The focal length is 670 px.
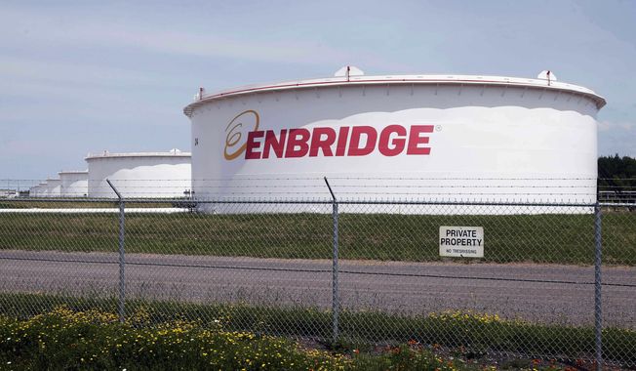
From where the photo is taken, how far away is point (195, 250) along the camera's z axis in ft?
64.0

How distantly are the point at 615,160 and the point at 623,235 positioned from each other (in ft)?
212

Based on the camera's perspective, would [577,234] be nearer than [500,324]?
No

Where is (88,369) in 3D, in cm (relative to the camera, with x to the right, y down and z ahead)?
(-243, 194, 706)

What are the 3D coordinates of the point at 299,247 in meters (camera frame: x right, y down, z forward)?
(-0.52, 1.80, 19.41)

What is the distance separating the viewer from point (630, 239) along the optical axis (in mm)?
19844

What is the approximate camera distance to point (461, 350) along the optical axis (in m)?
7.93

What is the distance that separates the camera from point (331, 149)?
2611cm

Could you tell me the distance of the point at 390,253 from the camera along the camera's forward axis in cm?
1891

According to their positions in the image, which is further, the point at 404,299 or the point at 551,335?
the point at 404,299

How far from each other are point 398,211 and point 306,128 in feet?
17.2

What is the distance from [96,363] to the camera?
7.18 m

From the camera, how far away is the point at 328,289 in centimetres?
1299

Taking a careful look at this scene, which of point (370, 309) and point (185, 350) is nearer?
point (185, 350)

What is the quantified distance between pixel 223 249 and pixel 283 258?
7.38 feet

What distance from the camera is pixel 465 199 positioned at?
85.5 feet

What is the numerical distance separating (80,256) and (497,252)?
38.3ft

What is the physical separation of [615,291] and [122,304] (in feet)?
31.5

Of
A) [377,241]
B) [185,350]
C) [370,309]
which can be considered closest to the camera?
[185,350]

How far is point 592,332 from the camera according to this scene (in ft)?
27.2

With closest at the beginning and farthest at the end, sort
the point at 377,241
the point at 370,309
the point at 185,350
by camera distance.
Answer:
the point at 185,350
the point at 370,309
the point at 377,241

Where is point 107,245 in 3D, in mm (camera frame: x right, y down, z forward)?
(-6481, 1849, 20625)

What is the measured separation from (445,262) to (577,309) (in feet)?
23.0
